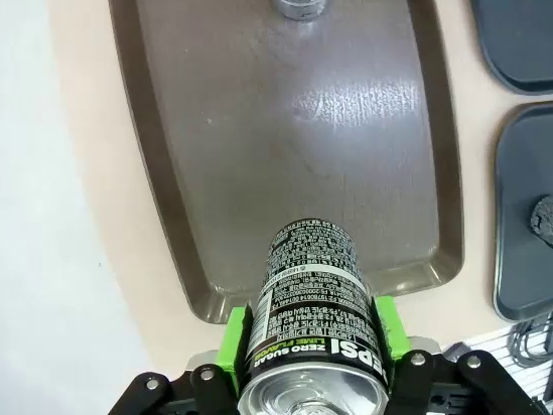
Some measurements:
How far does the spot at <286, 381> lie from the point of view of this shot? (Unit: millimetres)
Roughly 94 mm from the viewpoint.
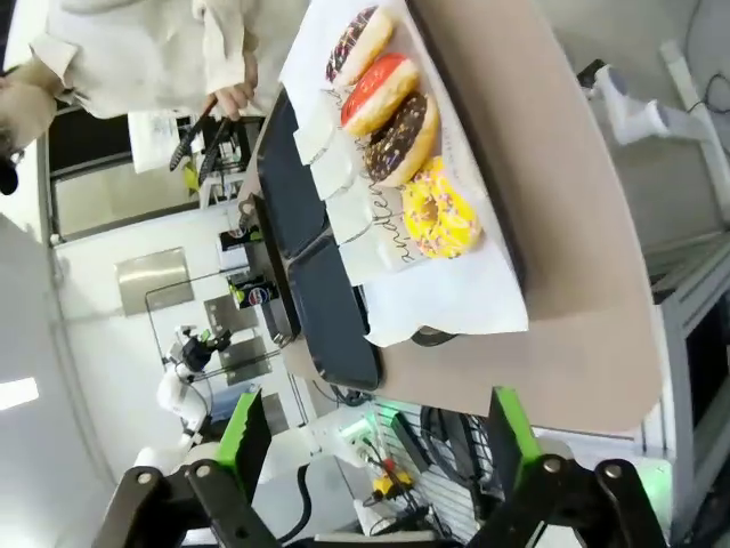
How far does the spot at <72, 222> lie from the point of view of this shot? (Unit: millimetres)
Roughly 2974 mm from the viewpoint.
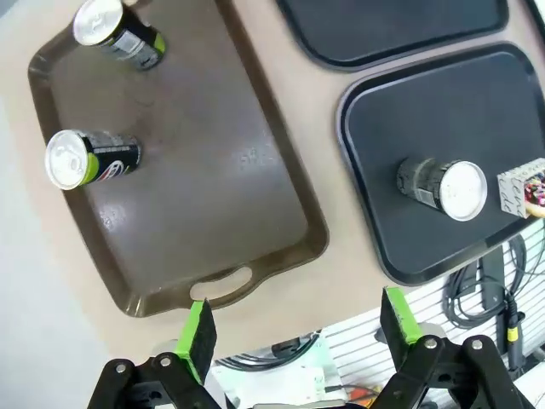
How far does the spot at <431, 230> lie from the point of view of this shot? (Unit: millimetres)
Roughly 363 mm from the viewpoint.
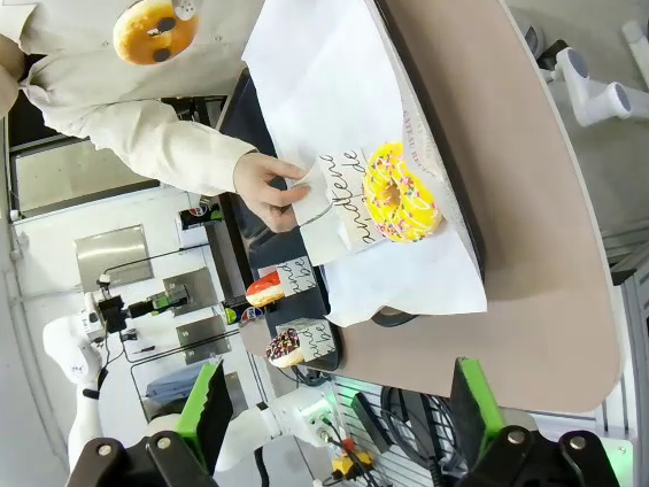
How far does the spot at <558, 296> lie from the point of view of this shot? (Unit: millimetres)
Roughly 286 mm from the viewpoint.
